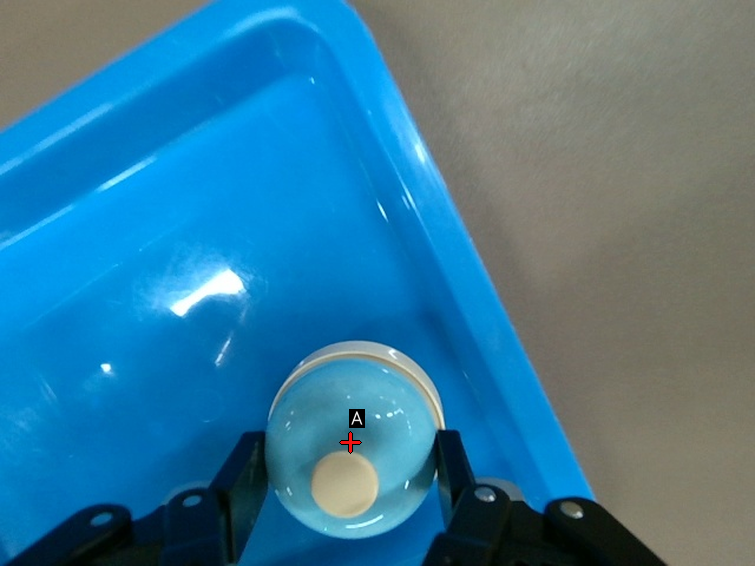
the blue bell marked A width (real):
5.2 cm
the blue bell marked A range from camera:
13.0 cm
